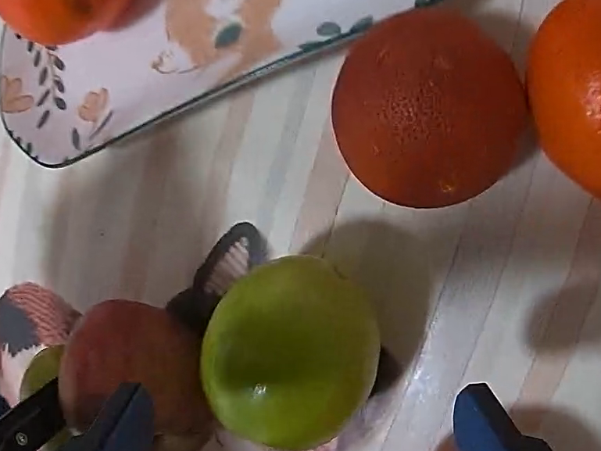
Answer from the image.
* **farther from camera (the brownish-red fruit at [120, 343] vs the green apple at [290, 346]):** the brownish-red fruit
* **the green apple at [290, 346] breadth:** 5.2 cm
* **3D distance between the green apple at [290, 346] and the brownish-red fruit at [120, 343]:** 6.5 cm
